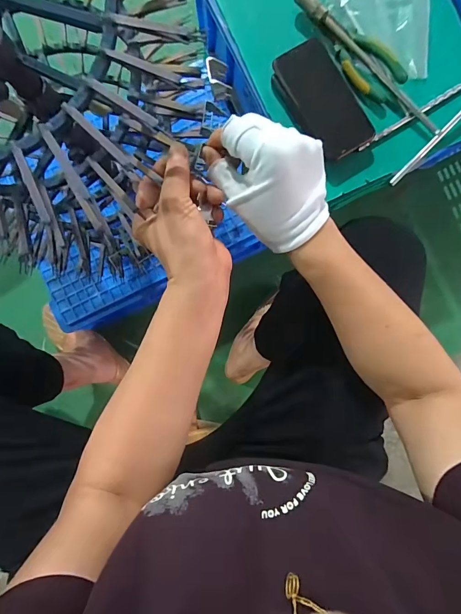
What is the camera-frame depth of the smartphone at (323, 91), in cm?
49.4
